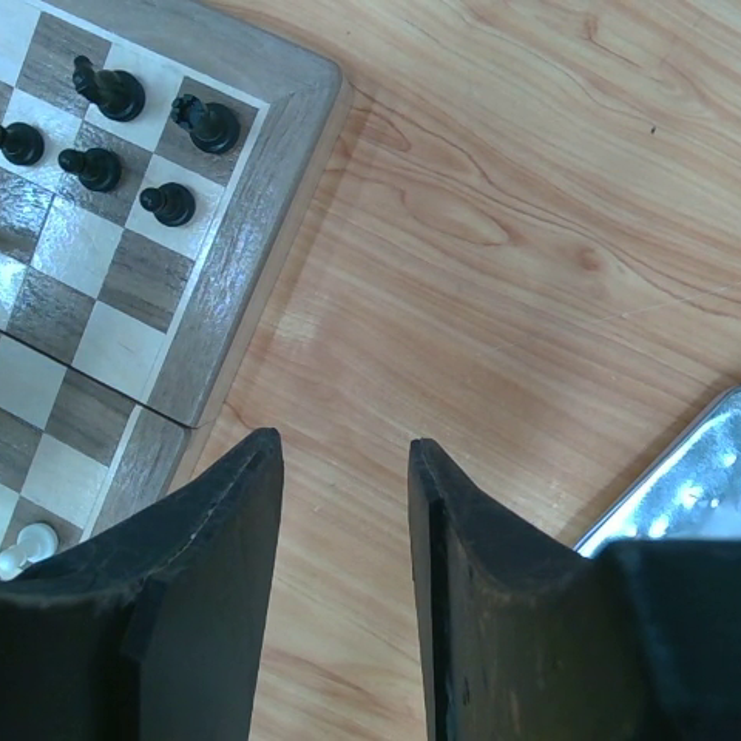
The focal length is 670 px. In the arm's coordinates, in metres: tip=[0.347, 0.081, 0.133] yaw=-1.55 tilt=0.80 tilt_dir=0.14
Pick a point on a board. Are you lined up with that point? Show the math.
Board: at (27, 366)
Where the gripper would land, going straight down: (392, 387)
Gap right in the picture ≈ -0.142 m
Gap up in the picture ≈ 0.010 m
Picture right, in the arm's axes = (cos(yaw), sin(yaw)) = (cos(-1.55), sin(-1.55)) = (0.021, -1.000)
Picture up, in the arm's axes = (-sin(yaw), cos(yaw)) = (1.000, 0.021)
Move = gap right * picture right + gap up * picture up = -0.142 * (0.021, -1.000) + 0.010 * (1.000, 0.021) = (0.007, 0.142) m
Target = tip + move = (0.347, 0.081) + (0.007, 0.142) = (0.354, 0.223) m
Distance to move = sqrt(0.007^2 + 0.142^2) = 0.142 m
Lined up (within 0.02 m)? 0.142 >= 0.02, so no
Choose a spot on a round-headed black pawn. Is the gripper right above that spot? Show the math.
Round-headed black pawn: at (169, 201)
Where the gripper would land, going straight down: (392, 387)
Gap right in the picture ≈ -0.077 m
Gap up in the picture ≈ 0.071 m
Picture right, in the arm's axes = (cos(yaw), sin(yaw)) = (cos(-1.55), sin(-1.55)) = (0.021, -1.000)
Picture up, in the arm's axes = (-sin(yaw), cos(yaw)) = (1.000, 0.021)
Move = gap right * picture right + gap up * picture up = -0.077 * (0.021, -1.000) + 0.071 * (1.000, 0.021) = (0.069, 0.078) m
Target = tip + move = (0.347, 0.081) + (0.069, 0.078) = (0.416, 0.159) m
Distance to move = sqrt(0.069^2 + 0.078^2) = 0.104 m
Lined up (within 0.02 m)? 0.104 >= 0.02, so no
